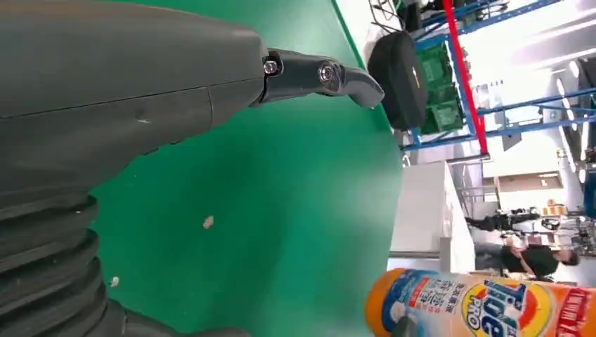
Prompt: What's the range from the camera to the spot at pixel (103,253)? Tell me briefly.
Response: It's roughly 0.271 m from the lens.

